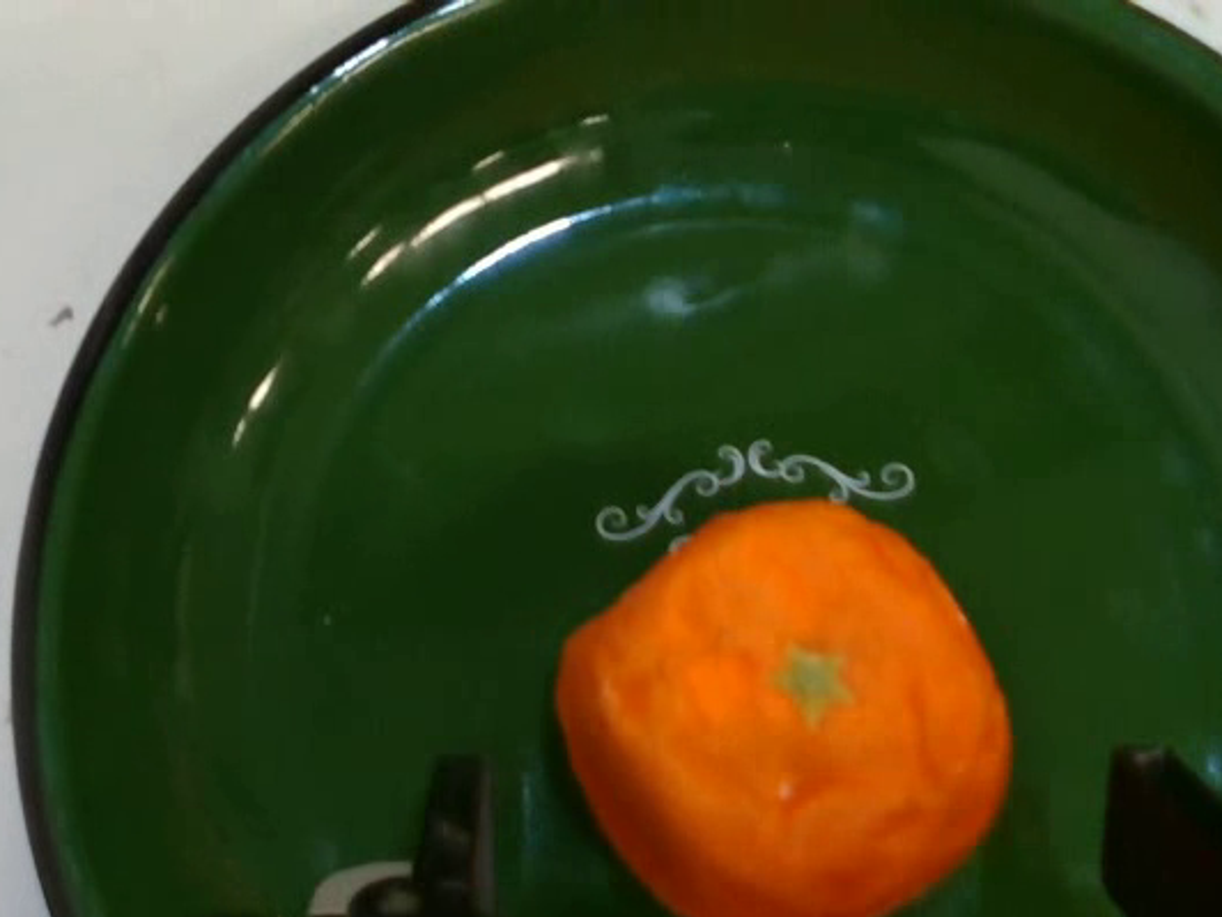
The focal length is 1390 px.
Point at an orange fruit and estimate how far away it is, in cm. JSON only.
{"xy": [782, 706], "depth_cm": 18.2}
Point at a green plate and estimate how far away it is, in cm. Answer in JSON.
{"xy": [552, 281], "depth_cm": 24.7}
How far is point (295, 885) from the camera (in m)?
0.221
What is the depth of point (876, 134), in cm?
24.5
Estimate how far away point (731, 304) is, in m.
0.246
